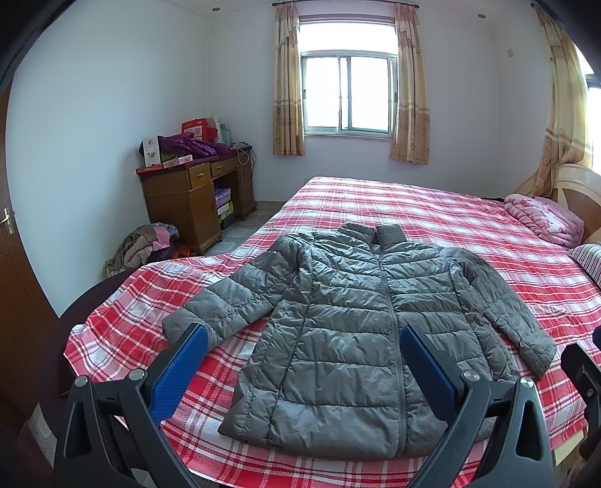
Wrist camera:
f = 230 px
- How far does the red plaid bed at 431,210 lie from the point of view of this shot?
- 97.9 centimetres
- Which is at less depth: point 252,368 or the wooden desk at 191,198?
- Point 252,368
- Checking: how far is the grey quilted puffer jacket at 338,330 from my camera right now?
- 39.3 centimetres
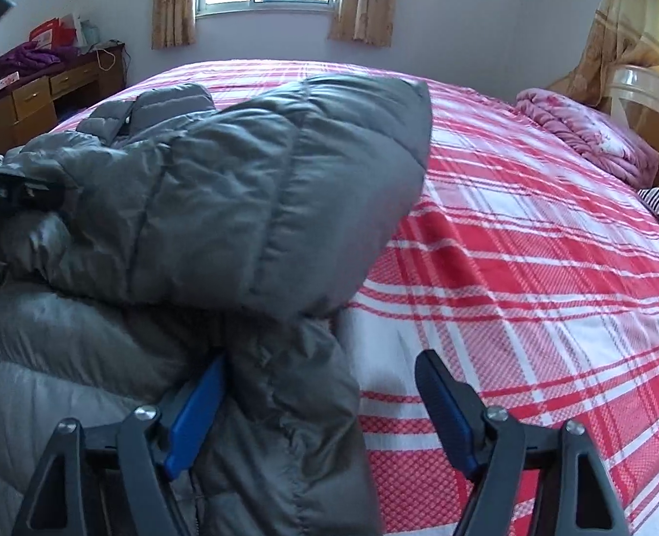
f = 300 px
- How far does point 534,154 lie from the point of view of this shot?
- 43.3 centimetres
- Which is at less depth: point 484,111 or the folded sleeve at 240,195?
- The folded sleeve at 240,195
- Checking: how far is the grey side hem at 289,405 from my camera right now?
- 9.4 centimetres
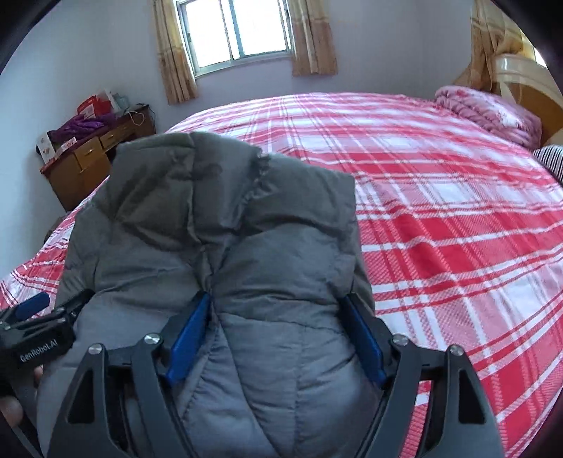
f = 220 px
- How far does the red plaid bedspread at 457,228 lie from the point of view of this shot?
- 16.1 centimetres
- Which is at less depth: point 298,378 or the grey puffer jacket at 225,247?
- Point 298,378
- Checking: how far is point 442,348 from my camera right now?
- 9.3 centimetres
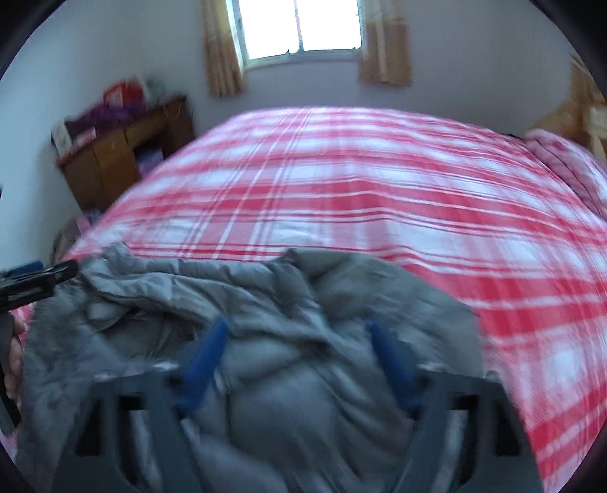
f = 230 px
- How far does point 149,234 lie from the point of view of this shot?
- 31.2 centimetres
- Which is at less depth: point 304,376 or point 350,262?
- Point 304,376
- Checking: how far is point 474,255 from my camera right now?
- 20.8 centimetres
